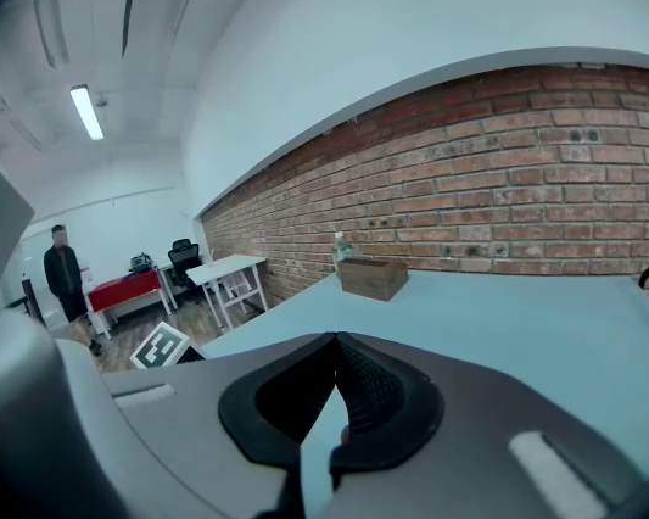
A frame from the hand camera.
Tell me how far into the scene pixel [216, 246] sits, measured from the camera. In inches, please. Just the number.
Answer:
110.9
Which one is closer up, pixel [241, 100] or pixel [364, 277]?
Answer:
pixel [364, 277]
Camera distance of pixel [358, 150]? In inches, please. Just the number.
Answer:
27.2
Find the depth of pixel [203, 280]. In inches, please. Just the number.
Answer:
48.3
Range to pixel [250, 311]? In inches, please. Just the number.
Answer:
88.0
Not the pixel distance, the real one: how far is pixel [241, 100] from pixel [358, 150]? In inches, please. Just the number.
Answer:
38.3
